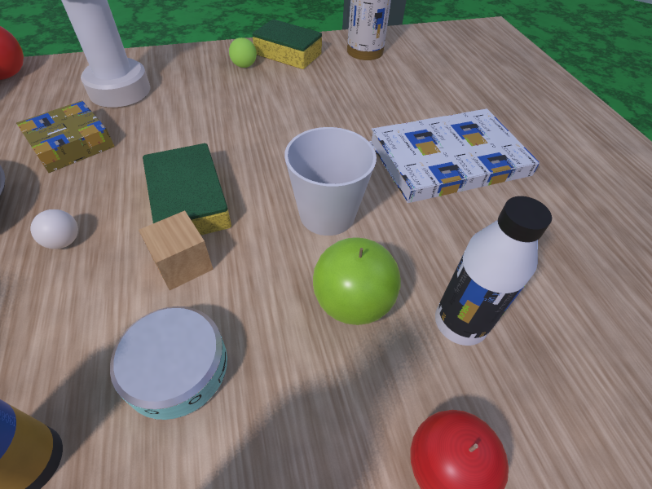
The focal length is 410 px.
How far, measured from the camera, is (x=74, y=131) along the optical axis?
49.5 centimetres

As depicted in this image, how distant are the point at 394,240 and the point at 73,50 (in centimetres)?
215.5

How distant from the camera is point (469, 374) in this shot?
35.1cm

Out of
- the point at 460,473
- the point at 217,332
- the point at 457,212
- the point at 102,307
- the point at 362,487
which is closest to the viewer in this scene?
the point at 460,473

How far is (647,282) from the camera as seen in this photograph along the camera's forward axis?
419 mm

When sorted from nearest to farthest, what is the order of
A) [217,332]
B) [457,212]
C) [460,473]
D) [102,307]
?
[460,473]
[217,332]
[102,307]
[457,212]

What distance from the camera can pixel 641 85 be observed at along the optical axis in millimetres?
1904

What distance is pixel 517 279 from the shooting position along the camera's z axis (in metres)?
0.287

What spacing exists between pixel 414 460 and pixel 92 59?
595mm

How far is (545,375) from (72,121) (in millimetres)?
590

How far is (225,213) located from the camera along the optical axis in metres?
0.424

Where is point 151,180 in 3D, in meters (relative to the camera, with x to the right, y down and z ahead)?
(-0.188, -0.069, 0.440)

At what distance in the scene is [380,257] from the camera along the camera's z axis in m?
0.340

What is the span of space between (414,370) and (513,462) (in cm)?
9.7

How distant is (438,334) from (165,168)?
33.7 cm

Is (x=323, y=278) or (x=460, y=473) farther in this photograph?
(x=323, y=278)

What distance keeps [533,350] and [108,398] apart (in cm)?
36.4

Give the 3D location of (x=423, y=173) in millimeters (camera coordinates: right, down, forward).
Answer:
(115, -84, 481)

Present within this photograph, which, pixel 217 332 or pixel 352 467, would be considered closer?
pixel 352 467

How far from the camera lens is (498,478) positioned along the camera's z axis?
25.6 cm

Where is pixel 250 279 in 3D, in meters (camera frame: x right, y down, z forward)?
(-0.075, 0.035, 0.404)

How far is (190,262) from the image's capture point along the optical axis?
38.3 centimetres
